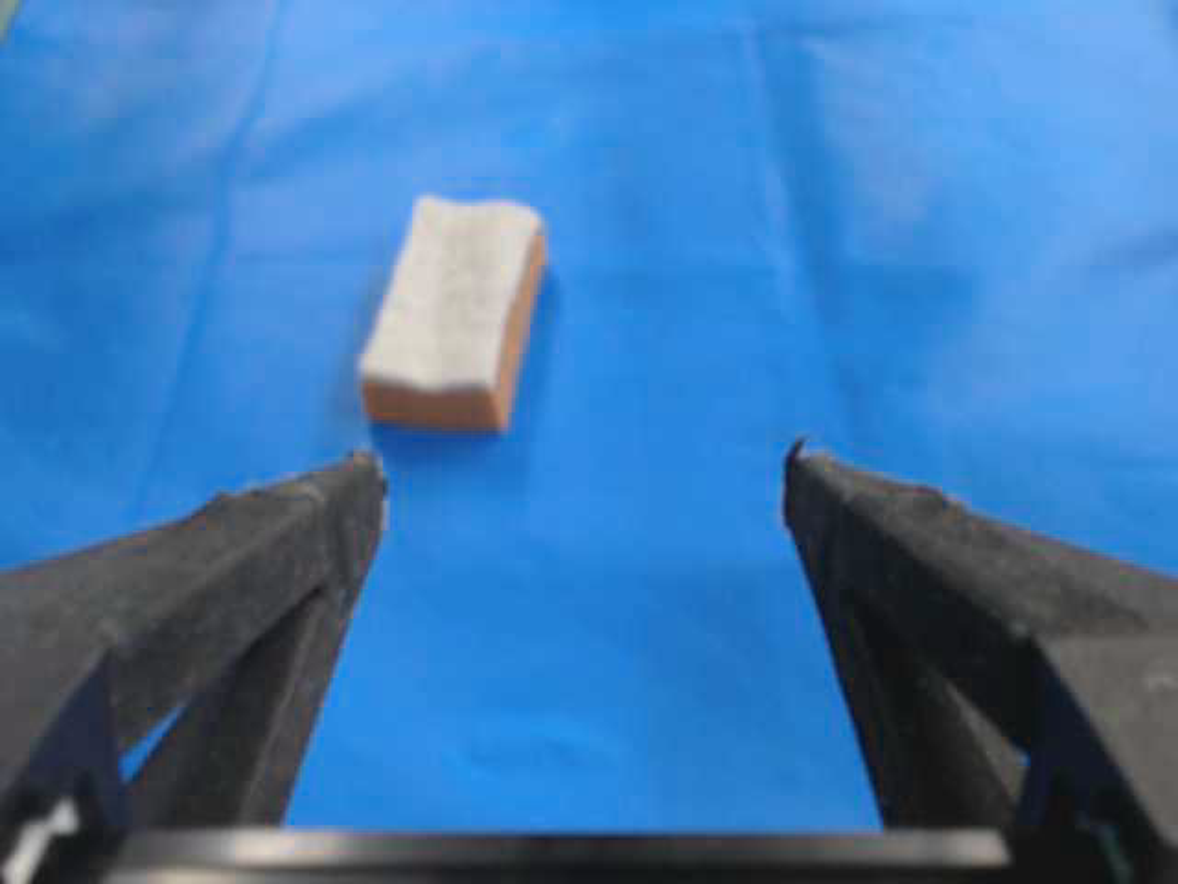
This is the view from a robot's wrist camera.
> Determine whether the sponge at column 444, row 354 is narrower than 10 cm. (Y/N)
Y
